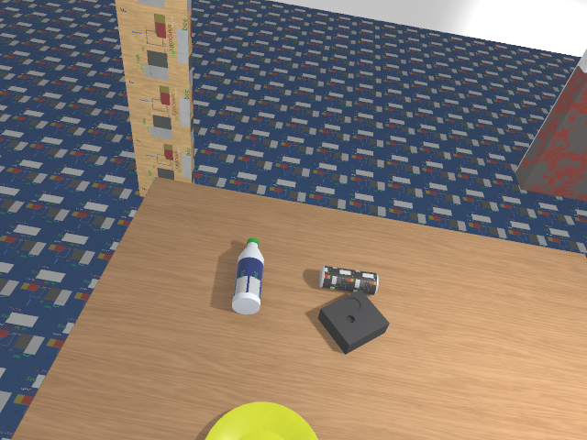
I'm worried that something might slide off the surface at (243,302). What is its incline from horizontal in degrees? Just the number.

89

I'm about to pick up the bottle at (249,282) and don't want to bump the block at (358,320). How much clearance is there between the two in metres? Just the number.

0.132

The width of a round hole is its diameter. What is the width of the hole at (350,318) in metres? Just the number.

0.019

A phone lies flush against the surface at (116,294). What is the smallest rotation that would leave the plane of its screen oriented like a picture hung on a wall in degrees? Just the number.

90

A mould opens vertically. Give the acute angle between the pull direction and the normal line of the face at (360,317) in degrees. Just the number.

0

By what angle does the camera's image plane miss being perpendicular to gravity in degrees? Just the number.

47

